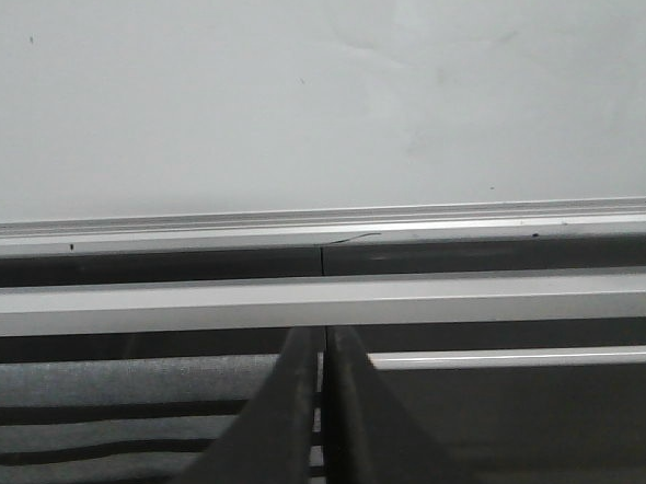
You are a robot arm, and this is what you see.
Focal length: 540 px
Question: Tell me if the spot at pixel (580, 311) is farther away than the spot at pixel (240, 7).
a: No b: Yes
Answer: b

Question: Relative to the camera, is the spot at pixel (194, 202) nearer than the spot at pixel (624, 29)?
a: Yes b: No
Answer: b

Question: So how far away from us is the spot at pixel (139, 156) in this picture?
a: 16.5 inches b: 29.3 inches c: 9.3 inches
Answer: c

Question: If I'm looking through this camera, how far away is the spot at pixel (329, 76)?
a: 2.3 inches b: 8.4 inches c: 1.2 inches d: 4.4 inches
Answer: b

